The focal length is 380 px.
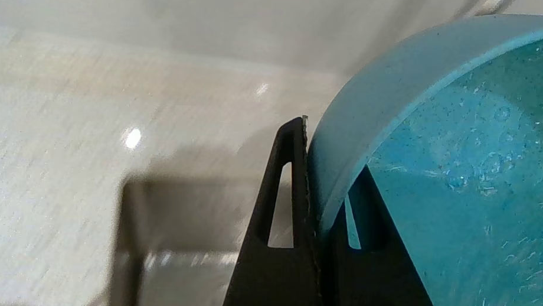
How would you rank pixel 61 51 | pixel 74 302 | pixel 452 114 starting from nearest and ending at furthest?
pixel 452 114 < pixel 74 302 < pixel 61 51

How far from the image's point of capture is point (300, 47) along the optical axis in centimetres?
41.5

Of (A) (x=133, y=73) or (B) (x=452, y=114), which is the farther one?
(A) (x=133, y=73)

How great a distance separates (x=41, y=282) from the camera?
0.947 feet

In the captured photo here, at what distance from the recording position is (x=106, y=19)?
0.36m

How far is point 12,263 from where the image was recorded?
289mm

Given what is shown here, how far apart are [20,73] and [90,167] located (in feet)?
0.41

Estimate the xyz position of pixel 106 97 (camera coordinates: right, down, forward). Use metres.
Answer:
(-0.166, -0.056, 0.391)

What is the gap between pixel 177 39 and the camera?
1.278ft

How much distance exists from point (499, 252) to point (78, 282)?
284 mm

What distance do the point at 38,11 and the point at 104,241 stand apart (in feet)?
0.71

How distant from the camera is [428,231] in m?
0.15

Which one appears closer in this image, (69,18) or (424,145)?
(424,145)

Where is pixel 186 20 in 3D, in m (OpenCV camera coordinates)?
(-0.082, -0.127, 0.372)

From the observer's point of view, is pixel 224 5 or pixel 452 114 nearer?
pixel 452 114

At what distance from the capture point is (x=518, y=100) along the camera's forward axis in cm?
13.3

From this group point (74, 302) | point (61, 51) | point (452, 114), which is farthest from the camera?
point (61, 51)

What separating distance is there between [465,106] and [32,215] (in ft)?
1.05

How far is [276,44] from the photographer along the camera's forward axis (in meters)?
0.41

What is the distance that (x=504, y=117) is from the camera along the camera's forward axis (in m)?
0.14

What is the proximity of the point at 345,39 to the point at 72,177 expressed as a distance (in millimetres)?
299

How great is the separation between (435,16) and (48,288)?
42.5 cm

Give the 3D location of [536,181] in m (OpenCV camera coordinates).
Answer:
(0.099, 0.010, 0.143)
